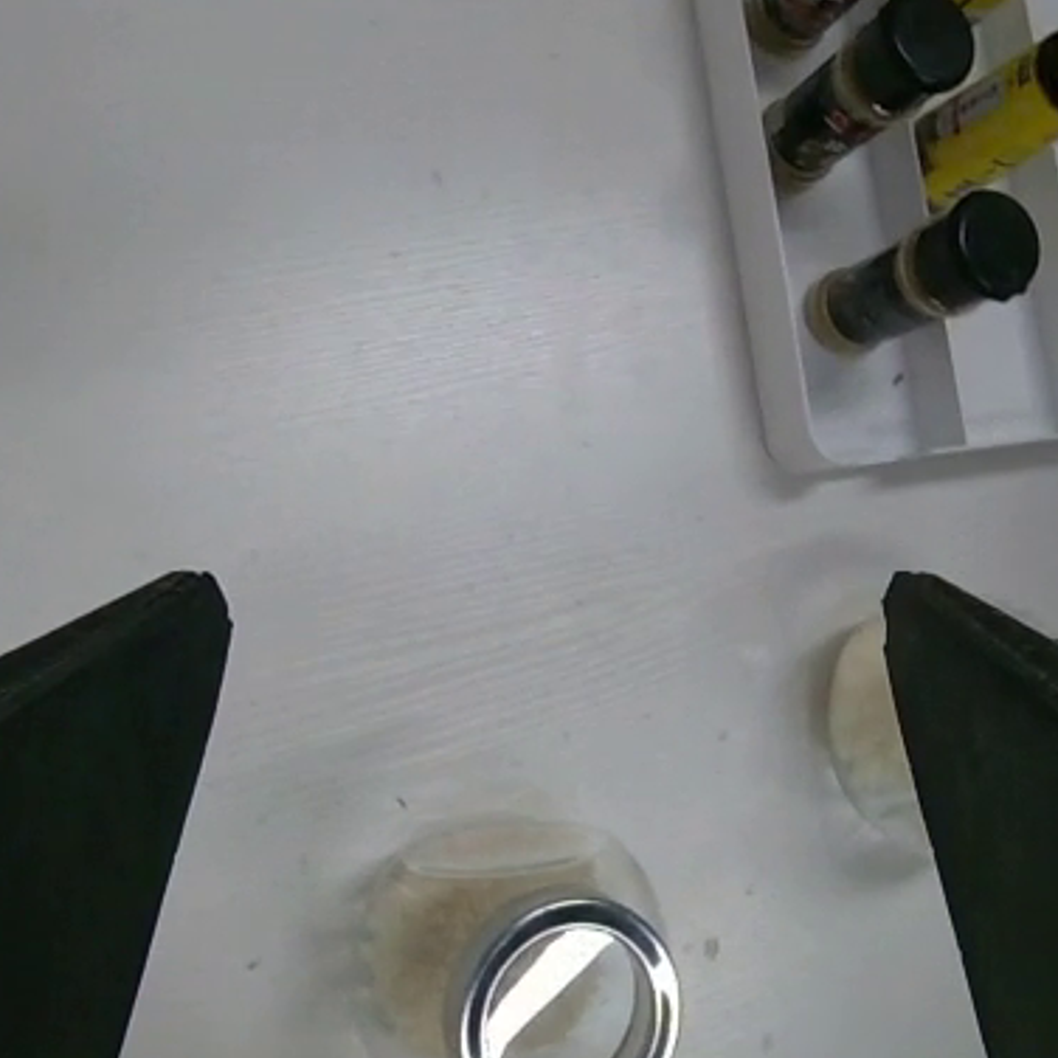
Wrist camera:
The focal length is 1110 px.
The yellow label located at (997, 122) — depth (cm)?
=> 44.3cm
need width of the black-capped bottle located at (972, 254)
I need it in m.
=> 0.034m
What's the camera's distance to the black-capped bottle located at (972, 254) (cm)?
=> 39.4cm
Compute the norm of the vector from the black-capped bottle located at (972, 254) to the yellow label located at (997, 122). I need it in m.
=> 0.085m
